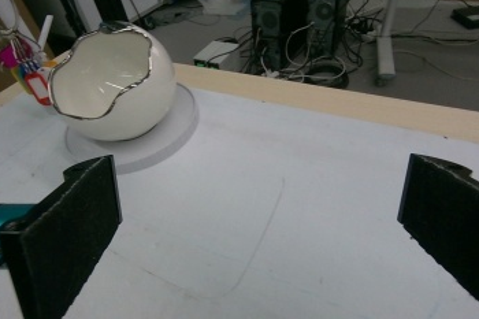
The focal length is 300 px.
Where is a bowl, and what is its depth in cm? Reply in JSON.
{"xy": [110, 84], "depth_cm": 37.0}
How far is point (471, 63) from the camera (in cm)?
142.1
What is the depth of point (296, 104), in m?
0.387
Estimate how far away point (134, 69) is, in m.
0.364
